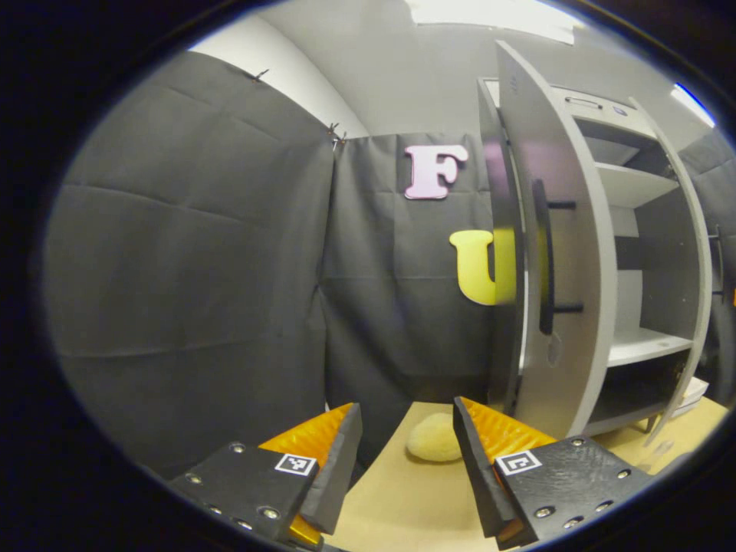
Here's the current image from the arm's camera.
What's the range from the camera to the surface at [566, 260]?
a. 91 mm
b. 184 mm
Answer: b
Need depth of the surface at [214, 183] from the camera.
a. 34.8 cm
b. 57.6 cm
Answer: b
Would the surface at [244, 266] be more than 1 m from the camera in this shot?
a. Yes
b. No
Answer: b
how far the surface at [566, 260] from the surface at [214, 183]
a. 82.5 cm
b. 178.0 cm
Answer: a
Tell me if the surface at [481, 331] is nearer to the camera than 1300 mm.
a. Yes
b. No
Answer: a
